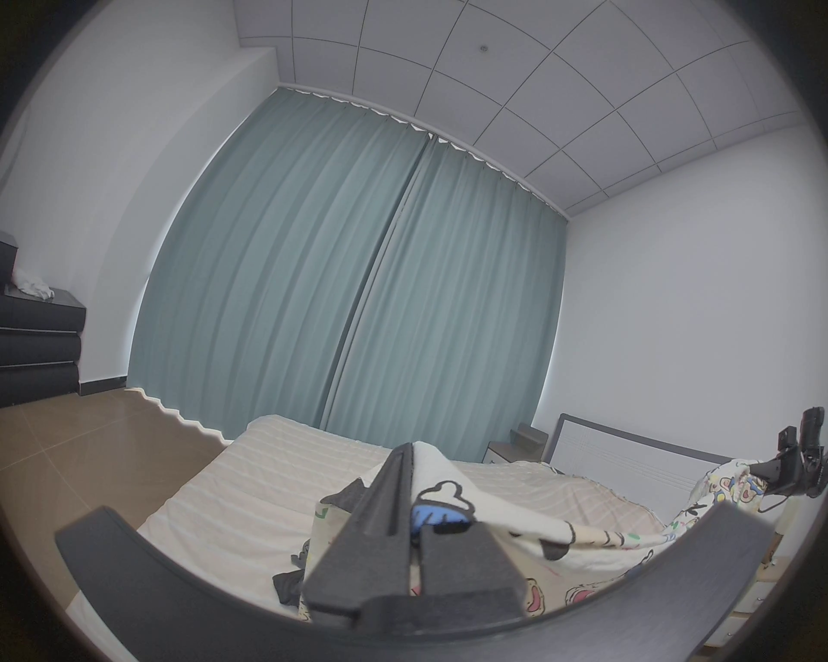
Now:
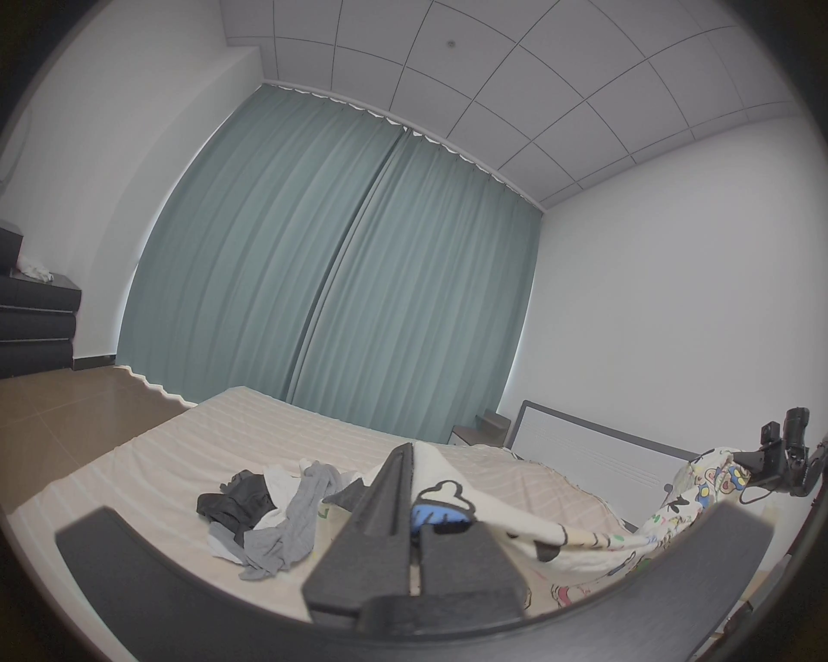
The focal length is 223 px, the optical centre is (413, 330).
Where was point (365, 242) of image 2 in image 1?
[400, 254]
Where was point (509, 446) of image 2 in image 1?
[547, 460]
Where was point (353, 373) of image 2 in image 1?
[391, 394]
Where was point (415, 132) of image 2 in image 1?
[441, 139]
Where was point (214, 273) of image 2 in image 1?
[234, 288]
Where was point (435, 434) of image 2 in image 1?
[473, 452]
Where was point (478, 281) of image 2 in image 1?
[513, 293]
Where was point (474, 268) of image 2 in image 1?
[508, 279]
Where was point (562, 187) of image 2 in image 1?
[587, 195]
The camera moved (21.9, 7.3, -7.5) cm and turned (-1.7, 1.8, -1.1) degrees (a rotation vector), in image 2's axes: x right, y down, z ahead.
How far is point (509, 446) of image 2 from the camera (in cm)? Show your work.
Match in image 1: (547, 460)
Lens distortion: too large to triangulate
Depth by eye ≈ 159.4 cm
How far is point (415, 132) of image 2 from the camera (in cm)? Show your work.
Match in image 1: (441, 139)
Lens distortion: too large to triangulate
Depth by eye ≈ 169.2 cm
